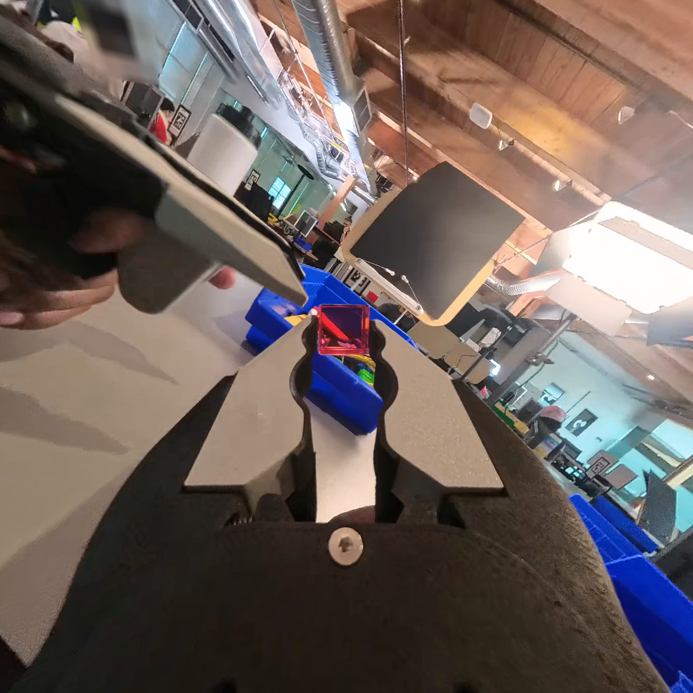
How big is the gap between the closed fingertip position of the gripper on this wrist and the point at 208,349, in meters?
0.18

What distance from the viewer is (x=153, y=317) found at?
25.9 centimetres

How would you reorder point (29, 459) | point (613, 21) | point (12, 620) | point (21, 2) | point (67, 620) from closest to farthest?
point (67, 620)
point (12, 620)
point (29, 459)
point (21, 2)
point (613, 21)

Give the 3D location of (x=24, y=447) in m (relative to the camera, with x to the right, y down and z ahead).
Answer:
(-0.136, 0.042, 0.123)

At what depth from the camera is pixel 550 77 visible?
8.789 ft

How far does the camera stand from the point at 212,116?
1.306 ft

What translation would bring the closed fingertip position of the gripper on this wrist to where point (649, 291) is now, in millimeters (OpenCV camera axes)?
(605, -95, 427)

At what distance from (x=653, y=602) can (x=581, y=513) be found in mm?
201

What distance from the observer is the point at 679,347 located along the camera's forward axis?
4.19m

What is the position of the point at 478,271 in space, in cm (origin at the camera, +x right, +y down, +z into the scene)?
(32.0, -18.2, 70.3)

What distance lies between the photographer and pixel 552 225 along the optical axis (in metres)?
3.94

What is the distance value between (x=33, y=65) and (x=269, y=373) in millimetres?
126

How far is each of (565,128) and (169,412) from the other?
414.0 centimetres

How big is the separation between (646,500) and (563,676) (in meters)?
3.13

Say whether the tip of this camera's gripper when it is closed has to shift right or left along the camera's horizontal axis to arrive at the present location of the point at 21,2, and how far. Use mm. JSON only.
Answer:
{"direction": "left", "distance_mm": 1333}

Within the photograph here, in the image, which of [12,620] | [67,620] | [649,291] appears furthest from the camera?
[649,291]

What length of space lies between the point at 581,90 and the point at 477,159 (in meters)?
1.63

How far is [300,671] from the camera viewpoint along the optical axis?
0.04 meters

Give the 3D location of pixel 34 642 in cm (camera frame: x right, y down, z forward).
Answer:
(-9.2, 8.8, 8.6)

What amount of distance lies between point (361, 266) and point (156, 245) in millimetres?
640

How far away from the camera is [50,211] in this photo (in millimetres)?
105

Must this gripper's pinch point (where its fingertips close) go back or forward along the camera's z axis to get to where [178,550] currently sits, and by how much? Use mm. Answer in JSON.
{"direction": "back", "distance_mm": 100}

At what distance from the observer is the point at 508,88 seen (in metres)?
2.93

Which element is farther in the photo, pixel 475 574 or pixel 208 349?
pixel 208 349

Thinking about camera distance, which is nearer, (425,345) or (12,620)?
(12,620)

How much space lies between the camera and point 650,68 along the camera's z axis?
179.6cm

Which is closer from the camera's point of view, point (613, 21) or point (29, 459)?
point (29, 459)
